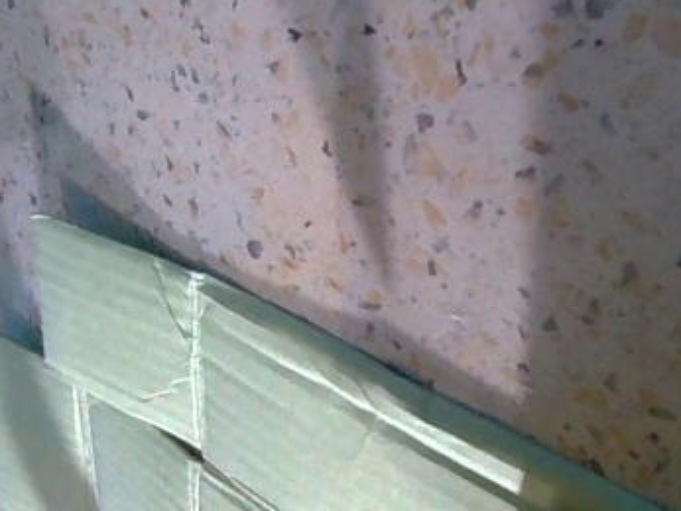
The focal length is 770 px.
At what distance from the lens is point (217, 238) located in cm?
12.5

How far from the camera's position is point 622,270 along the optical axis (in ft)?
0.241

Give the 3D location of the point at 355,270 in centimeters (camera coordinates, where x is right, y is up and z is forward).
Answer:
(0.2, -0.2, 10.3)

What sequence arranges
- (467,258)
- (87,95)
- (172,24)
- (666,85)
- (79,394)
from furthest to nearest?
(79,394) → (87,95) → (172,24) → (467,258) → (666,85)

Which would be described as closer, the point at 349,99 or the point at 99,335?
the point at 349,99

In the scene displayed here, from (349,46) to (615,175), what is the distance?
37mm

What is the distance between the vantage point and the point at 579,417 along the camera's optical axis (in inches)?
3.21

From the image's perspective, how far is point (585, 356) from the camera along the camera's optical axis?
0.079 m

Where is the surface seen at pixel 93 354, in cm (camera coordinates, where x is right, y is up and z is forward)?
(-4.7, -1.9, 15.7)

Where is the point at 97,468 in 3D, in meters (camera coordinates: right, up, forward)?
(-0.052, -0.047, 0.177)

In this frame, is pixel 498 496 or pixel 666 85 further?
pixel 498 496

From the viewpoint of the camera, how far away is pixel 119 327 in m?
0.148

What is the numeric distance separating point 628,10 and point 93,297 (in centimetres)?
11.5

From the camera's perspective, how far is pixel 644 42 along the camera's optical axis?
6.6 cm

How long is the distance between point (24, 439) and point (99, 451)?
0.112ft

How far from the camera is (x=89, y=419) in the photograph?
17.4cm

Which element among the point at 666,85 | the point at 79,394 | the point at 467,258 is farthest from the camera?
the point at 79,394

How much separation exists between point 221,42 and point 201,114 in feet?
0.041

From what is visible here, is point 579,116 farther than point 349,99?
No

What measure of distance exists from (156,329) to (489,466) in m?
0.070

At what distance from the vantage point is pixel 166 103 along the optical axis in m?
0.126

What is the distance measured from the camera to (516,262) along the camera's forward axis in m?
0.083

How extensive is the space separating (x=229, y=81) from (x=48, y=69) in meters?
0.055
